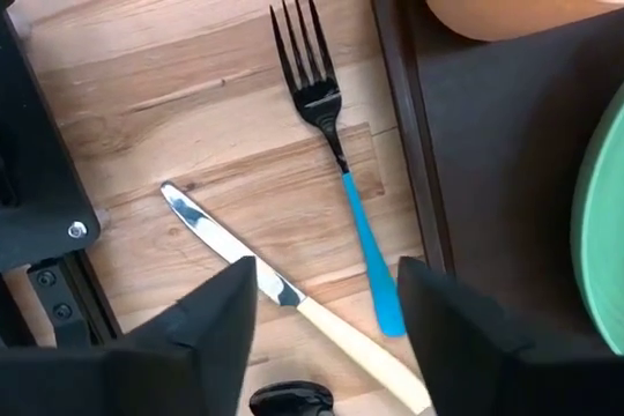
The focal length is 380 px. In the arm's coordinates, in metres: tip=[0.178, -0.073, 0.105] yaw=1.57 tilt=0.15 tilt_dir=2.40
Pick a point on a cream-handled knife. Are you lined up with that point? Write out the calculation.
Cream-handled knife: pixel (272, 288)
Going straight down, the gripper lands at: (297, 199)
Error right in the picture ≈ -0.016 m
Error up in the picture ≈ -0.055 m
Picture right, in the arm's axes = (cos(yaw), sin(yaw)) = (cos(1.57), sin(1.57)) = (0.001, 1.000)
Picture up, in the arm's axes = (-sin(yaw), cos(yaw)) = (-1.000, 0.001)
Move = error right · picture right + error up · picture up = -0.016 · (0.001, 1.000) + (-0.055) · (-1.000, 0.001) = (0.055, -0.016) m
New position = tip + move = (0.178, -0.073) + (0.055, -0.016) = (0.233, -0.089) m
Distance to move = √(0.055² + (-0.016)²) = 0.057 m
Lined up (within 0.02 m)? 0.057 ≥ 0.02, so no
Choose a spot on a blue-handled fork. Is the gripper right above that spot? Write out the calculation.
Blue-handled fork: pixel (343, 173)
Going straight down, the gripper lands at: (297, 199)
Error right in the picture ≈ 0.025 m
Error up in the picture ≈ 0.015 m
Picture right, in the arm's axes = (cos(yaw), sin(yaw)) = (cos(1.57), sin(1.57)) = (0.001, 1.000)
Picture up, in the arm's axes = (-sin(yaw), cos(yaw)) = (-1.000, 0.001)
Move = error right · picture right + error up · picture up = 0.025 · (0.001, 1.000) + 0.015 · (-1.000, 0.001) = (-0.015, 0.025) m
New position = tip + move = (0.178, -0.073) + (-0.015, 0.025) = (0.163, -0.048) m
Distance to move = √((-0.015)² + 0.025²) = 0.029 m
Lined up (within 0.02 m)? 0.029 ≥ 0.02, so no
